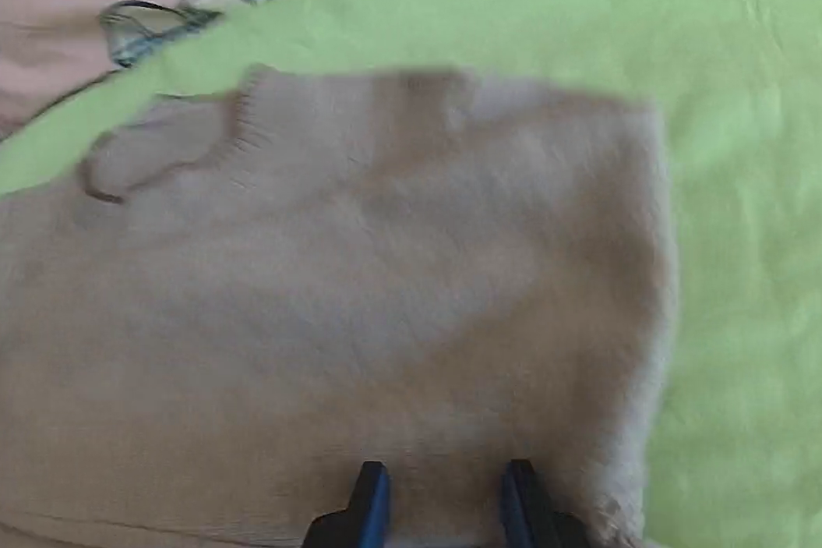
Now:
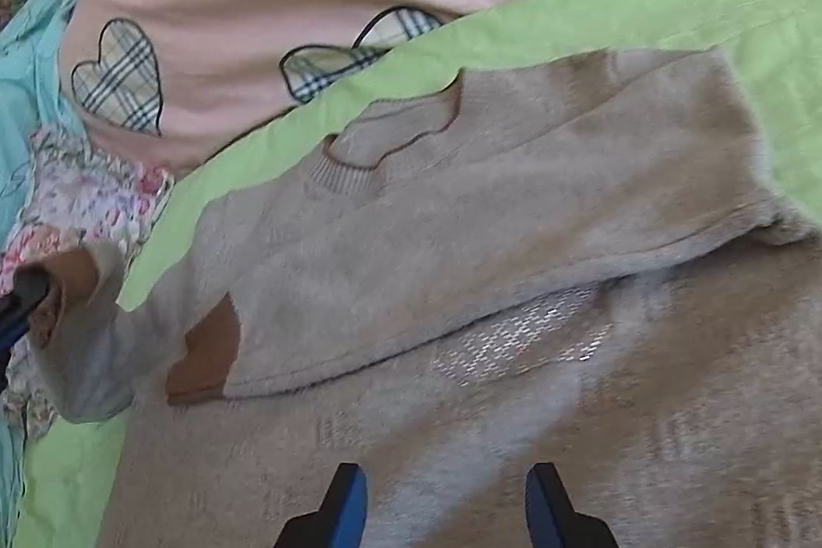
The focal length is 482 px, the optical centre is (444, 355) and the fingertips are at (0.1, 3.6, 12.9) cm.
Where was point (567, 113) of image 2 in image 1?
[374, 166]
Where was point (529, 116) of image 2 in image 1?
[314, 160]
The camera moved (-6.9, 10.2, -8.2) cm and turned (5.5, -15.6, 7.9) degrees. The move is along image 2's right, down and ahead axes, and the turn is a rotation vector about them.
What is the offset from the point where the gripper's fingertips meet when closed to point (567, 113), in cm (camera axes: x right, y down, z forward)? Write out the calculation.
In image 1: (374, 166)
Lens distortion: too large to triangulate
Depth by eye ≈ 28.4 cm
Right of the camera ≈ 8.2 cm
Down from the camera ≈ -16.1 cm
From the fingertips = (right, down, depth) − fingertips = (8.2, -16.1, 28.4) − (0.1, 3.6, 12.9) = (8.1, -19.7, 15.5) cm
Between the fingers? no
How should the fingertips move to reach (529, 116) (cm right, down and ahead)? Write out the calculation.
In image 1: (314, 160)
Lens distortion: too large to triangulate
Depth by eye ≈ 29.8 cm
Right of the camera ≈ 5.8 cm
Down from the camera ≈ -16.4 cm
From the fingertips = (right, down, depth) − fingertips = (5.8, -16.4, 29.8) − (0.1, 3.6, 12.9) = (5.7, -20.0, 16.9) cm
Between the fingers? no
